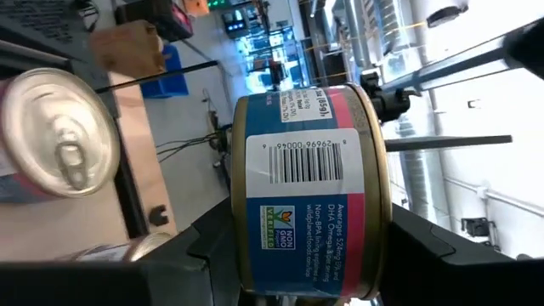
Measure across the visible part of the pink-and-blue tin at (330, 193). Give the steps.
Physical span ≈ 4.5 cm
Edge pixels: (232, 202), (390, 188)
Span in the image = √((390 − 232)² + (202 − 188)²) = 159 px
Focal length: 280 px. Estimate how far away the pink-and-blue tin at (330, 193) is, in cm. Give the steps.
Depth = focal length × physical span / span in the image = 280 × 4.5 / 159 = 7.9 cm
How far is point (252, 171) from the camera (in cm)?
8.1
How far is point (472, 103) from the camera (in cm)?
311.3
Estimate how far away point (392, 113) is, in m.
0.71
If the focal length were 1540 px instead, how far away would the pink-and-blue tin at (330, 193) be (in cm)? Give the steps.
Depth = focal length × physical span / span in the image = 1540 × 4.5 / 159 = 43.6 cm
